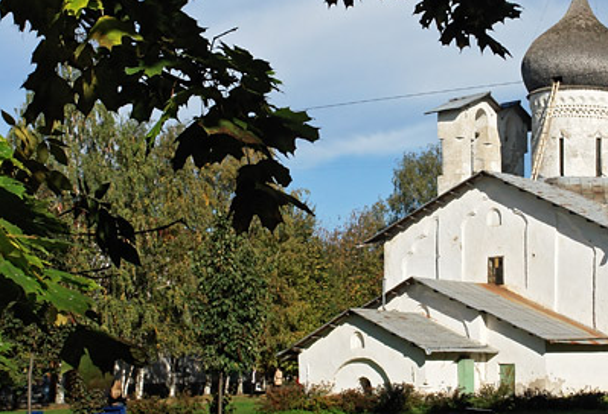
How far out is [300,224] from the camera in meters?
54.0

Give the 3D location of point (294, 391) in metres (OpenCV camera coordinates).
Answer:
(-0.31, 6.71, 37.01)

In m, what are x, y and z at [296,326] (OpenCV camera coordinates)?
(-0.34, 5.68, 48.42)

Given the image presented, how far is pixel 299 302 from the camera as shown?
160 feet

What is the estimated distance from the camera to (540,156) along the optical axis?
4573 centimetres

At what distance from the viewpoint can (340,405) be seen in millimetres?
35298

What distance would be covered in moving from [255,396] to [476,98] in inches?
755

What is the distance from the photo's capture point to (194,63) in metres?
4.85

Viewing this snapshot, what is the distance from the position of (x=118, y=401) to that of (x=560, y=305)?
18.1m

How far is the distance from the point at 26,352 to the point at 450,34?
21083mm

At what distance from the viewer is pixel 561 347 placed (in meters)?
37.1

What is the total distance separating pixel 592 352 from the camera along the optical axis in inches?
1501

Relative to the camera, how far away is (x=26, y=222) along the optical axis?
414 cm

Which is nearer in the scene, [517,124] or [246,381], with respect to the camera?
[517,124]

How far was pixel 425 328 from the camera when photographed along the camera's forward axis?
37.7 meters

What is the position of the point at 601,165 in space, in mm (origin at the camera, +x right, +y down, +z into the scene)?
(13590, -1908, 45483)

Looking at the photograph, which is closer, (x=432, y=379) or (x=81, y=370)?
(x=81, y=370)

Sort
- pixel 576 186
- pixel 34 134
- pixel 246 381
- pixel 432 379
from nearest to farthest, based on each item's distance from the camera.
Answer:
pixel 34 134 < pixel 432 379 < pixel 576 186 < pixel 246 381

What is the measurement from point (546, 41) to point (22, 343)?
29.5 meters

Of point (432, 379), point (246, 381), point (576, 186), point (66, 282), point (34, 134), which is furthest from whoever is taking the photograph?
point (246, 381)

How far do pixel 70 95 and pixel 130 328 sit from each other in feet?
119

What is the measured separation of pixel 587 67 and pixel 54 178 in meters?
41.6

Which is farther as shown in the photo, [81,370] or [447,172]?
[447,172]
